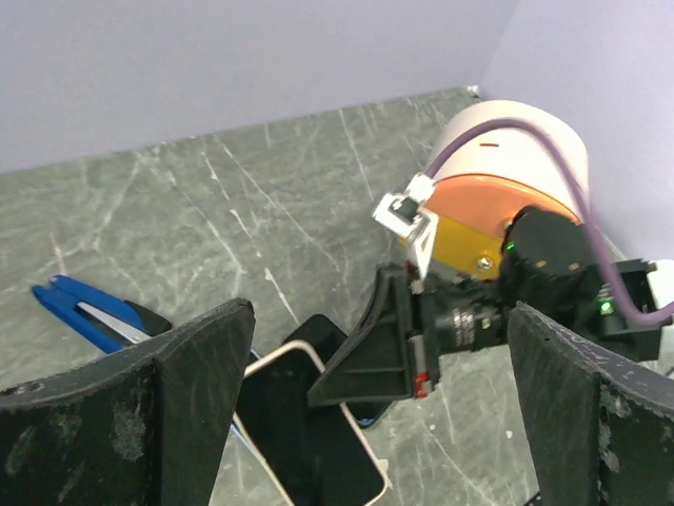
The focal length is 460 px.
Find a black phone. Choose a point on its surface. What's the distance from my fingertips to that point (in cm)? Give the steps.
Where the fingertips would meet: at (379, 309), depth ~ 14.9 cm
Black phone: at (308, 443), depth ~ 38.2 cm
Forward = object depth - fingertip depth = 38.2 - 14.9 = 23.3 cm
Right of the fingertips ~ -7.0 cm
Down from the fingertips ~ 14.1 cm
Straight-line distance = sqrt(forward**2 + right**2 + down**2) = sqrt(23.3**2 + (-7.0)**2 + 14.1**2) = 28.1 cm
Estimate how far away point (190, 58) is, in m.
0.632
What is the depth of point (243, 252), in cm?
63.9
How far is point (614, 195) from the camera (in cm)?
88.5
